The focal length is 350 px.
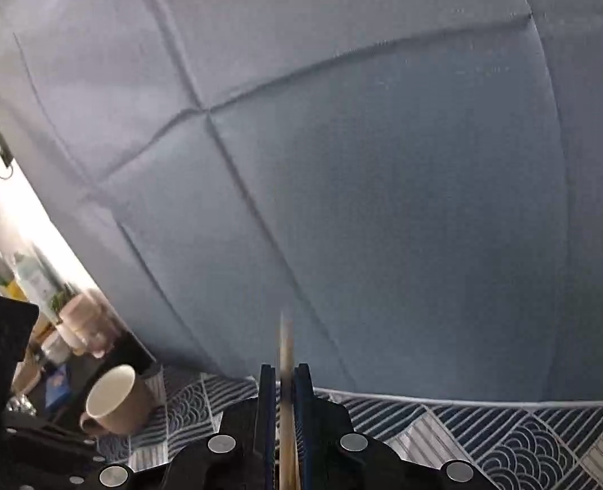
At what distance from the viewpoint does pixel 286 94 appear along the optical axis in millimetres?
192

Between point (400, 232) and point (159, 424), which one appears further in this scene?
point (159, 424)

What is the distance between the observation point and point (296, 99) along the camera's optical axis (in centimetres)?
19.1

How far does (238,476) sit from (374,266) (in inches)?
7.48

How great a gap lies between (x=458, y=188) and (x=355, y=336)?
0.164 m

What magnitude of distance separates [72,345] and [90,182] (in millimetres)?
372

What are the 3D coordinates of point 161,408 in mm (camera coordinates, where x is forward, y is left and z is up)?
(438, 204, -236)

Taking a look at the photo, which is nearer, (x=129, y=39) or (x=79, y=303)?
(x=129, y=39)

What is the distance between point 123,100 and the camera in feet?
0.790

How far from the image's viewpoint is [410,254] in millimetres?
222

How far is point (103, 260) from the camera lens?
0.416 m

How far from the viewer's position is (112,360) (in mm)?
496

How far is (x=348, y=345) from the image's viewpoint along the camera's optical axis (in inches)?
12.00

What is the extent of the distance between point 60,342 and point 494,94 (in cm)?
72.4

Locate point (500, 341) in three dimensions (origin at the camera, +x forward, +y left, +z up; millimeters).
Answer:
(228, -154, -68)

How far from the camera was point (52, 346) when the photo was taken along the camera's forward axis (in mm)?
523

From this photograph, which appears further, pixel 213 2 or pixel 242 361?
pixel 242 361
